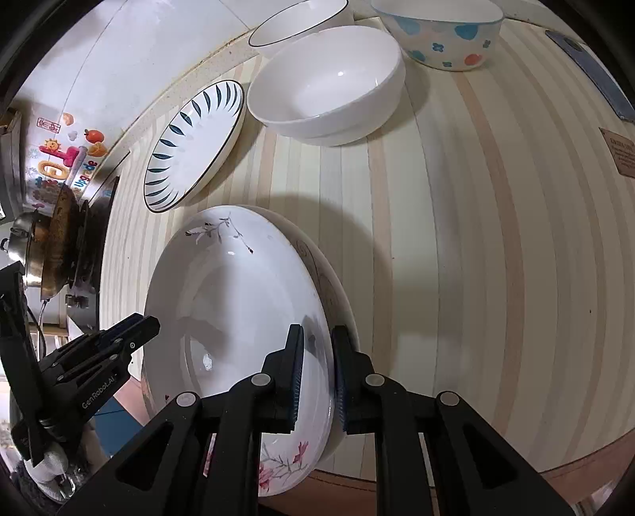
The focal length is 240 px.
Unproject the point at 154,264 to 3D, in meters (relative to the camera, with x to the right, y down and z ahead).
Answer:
(-0.202, -0.006, 0.261)

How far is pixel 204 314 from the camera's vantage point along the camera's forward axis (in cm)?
16.7

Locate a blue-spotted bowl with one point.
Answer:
(441, 31)

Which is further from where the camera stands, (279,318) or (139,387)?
(139,387)

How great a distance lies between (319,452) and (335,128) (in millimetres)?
176

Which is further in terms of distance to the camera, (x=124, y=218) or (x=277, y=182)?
(x=124, y=218)

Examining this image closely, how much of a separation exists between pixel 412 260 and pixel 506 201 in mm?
76

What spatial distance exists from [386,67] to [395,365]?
0.773 feet

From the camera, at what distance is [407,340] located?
0.440 feet

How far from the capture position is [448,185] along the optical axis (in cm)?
13.3

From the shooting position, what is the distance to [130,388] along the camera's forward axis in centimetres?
27.7

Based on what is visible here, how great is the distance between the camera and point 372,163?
15.6 cm

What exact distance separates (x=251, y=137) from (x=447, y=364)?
0.251 m

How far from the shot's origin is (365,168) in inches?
6.23

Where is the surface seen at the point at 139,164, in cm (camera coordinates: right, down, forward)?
(-34.3, -20.3, 35.2)

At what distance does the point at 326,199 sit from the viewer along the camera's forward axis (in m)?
0.168

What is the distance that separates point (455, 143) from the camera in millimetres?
132
